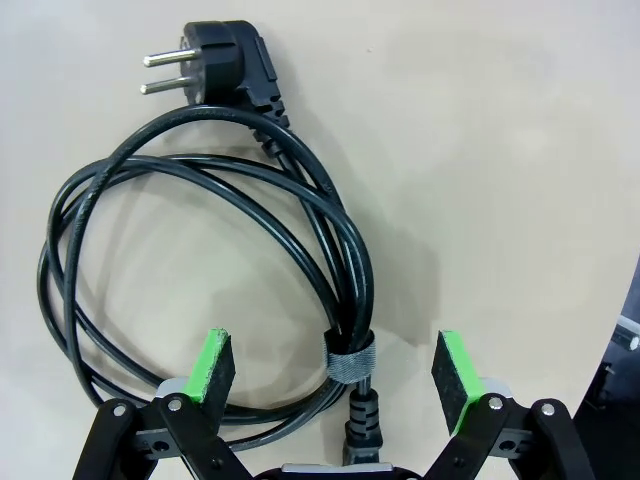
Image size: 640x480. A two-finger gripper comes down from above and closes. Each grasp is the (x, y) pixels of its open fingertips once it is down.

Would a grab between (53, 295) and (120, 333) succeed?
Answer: No

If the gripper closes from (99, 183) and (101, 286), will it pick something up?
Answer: No

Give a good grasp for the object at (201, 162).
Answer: [[131, 77], [157, 209]]

